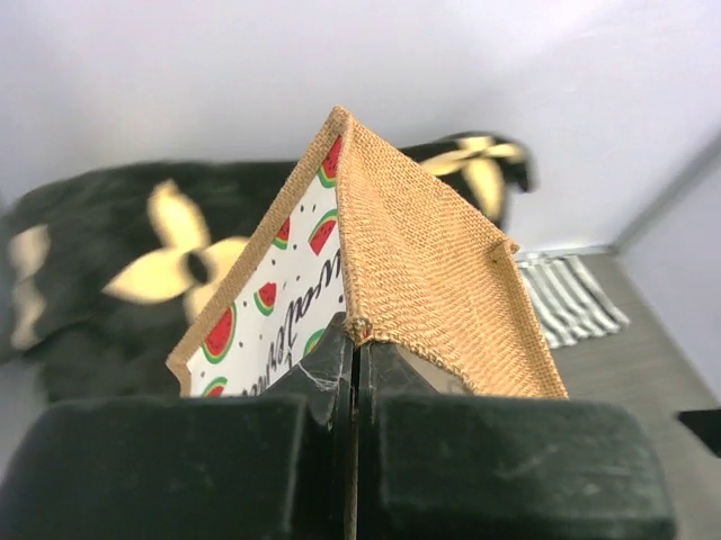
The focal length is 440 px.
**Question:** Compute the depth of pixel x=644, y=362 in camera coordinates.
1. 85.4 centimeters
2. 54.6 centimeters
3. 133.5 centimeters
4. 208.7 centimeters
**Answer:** 1

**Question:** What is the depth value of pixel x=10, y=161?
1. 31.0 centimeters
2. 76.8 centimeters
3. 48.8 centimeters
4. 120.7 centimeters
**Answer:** 3

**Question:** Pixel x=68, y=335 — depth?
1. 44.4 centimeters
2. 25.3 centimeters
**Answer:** 1

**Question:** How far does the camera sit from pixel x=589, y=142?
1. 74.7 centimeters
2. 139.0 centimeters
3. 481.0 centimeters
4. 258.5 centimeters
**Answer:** 1

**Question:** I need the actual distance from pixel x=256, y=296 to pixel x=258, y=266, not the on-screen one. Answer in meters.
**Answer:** 0.017 meters

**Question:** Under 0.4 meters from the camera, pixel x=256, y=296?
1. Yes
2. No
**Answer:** 1

